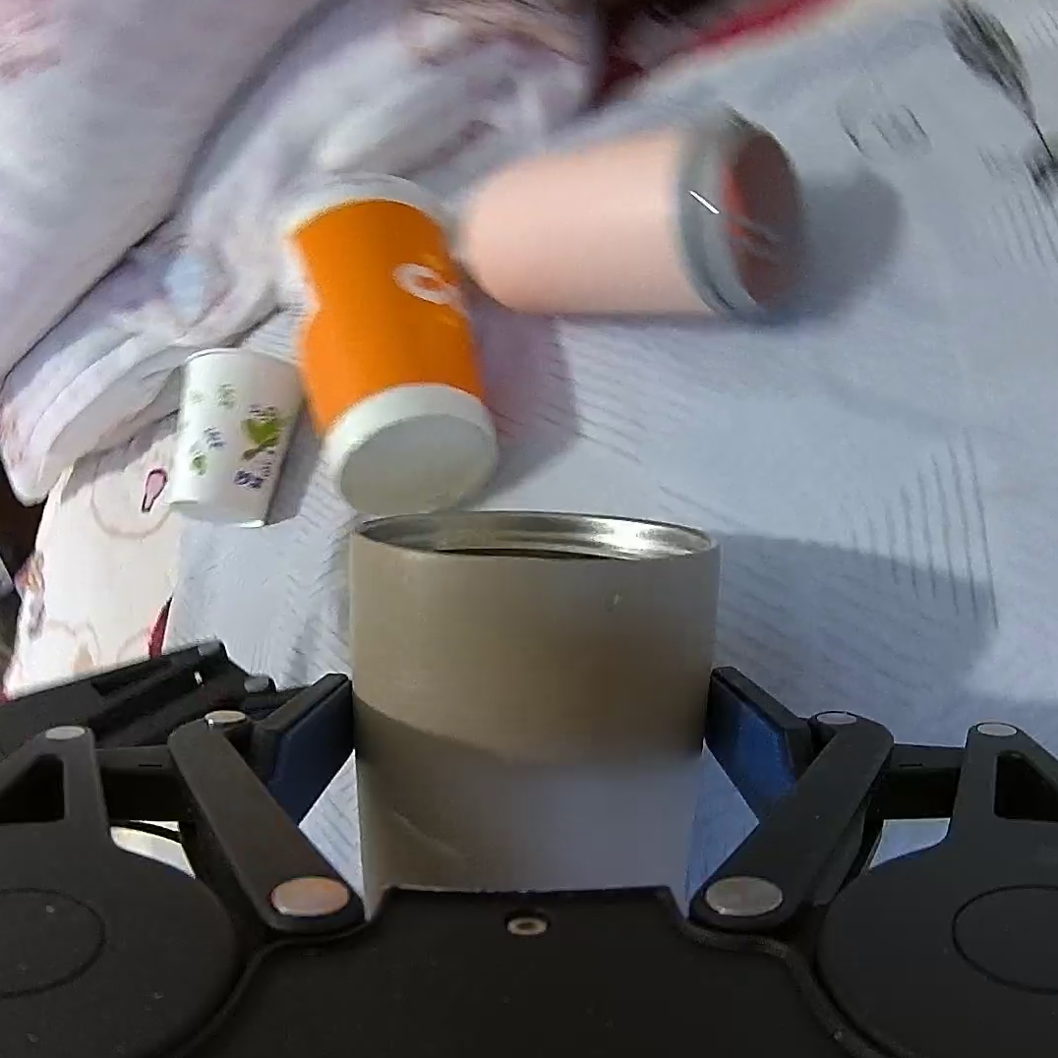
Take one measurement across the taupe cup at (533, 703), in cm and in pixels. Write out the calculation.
Physical size ≈ 5.7 cm
Edge pixels: (356, 707), (705, 701)
Apparent size = √((705 - 356)² + (707 - 701)²) = 349 px
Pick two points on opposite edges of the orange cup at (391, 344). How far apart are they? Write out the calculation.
Physical size ≈ 6.5 cm
Edge pixels: (300, 364), (470, 328)
Apparent size = √((470 - 300)² + (364 - 328)²) = 174 px
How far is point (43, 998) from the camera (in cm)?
3.7
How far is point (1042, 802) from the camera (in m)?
0.068
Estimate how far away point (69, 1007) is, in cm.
3.7
